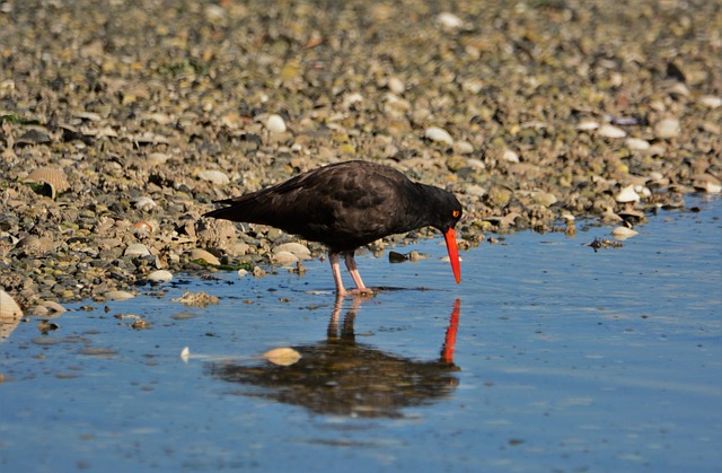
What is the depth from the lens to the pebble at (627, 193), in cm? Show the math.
Opposite edges: (615, 196), (640, 196)
Physical size parallel to the image plane ≈ 24.3 cm
Apparent size = 640 − 615 = 25 px
Focal length ≈ 1260 px
Depth = focal length × physical size ÷ apparent size = 1260 × 24.3 ÷ 25 = 1224.7 cm
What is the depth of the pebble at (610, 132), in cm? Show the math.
Opposite edges: (597, 129), (626, 134)
Physical size parallel to the image plane ≈ 35.1 cm
Apparent size = √((626 − 597)² + (134 − 129)²) = 29 px
Depth = focal length × physical size ÷ apparent size = 1260 × 35.1 ÷ 29 = 1525.0 cm
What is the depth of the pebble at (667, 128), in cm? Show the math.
Opposite edges: (653, 128), (680, 128)
Physical size parallel to the image plane ≈ 32.4 cm
Apparent size = 680 − 653 = 27 px
Depth = focal length × physical size ÷ apparent size = 1260 × 32.4 ÷ 27 = 1512.0 cm
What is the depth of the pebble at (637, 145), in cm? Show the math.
Opposite edges: (624, 143), (650, 145)
Physical size parallel to the image plane ≈ 29.2 cm
Apparent size = √((650 − 624)² + (145 − 143)²) = 26 px
Depth = focal length × physical size ÷ apparent size = 1260 × 29.2 ÷ 26 = 1415.1 cm
